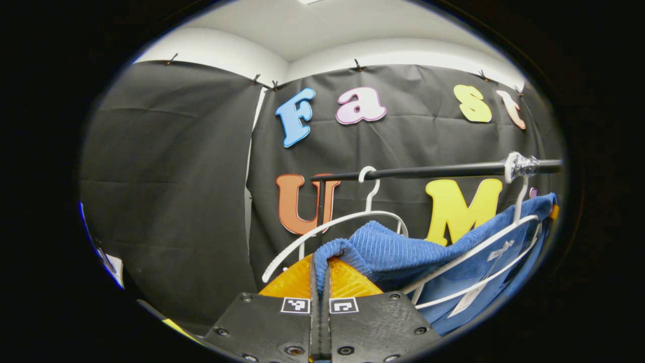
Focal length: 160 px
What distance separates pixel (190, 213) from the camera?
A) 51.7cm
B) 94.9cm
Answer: A) 51.7cm
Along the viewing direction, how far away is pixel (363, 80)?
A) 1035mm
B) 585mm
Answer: B) 585mm
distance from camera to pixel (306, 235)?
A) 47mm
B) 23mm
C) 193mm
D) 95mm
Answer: C) 193mm
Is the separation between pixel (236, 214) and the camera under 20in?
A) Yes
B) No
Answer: B) No
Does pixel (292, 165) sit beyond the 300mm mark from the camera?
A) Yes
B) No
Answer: A) Yes
